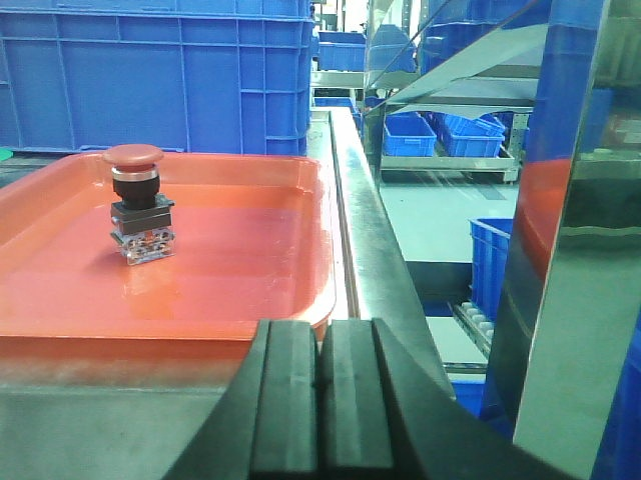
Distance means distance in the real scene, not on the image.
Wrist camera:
Operator: How far do you reckon the point at 46,108 is from the point at 291,335? Reply in plain English.
Robot: It's about 23.3 inches.
Operator: In the actual world, the point at 66,178 is how far from the point at 606,53? Reply in plain English.
Robot: About 17.2 inches.
Operator: From this vantage point, how far off is the point at 21,35? Reply in plain English.
Robot: It's 21.7 inches away.
Operator: Checking: how far is the point at 21,35 from the point at 581,399? Reply in plain English.
Robot: About 24.5 inches.
Operator: Next: the point at 46,108 or the point at 291,335, which is closer to the camera? Reply in plain English.
Robot: The point at 291,335, I think.
Operator: Looking at this photo, what's the depth of the point at 66,178? Reply in plain English.
Robot: The camera is 18.0 inches from the point at 66,178.
Operator: What's the z-distance of the point at 581,399 from the camera? Reply in plain English.
Robot: 8.4 inches from the camera.
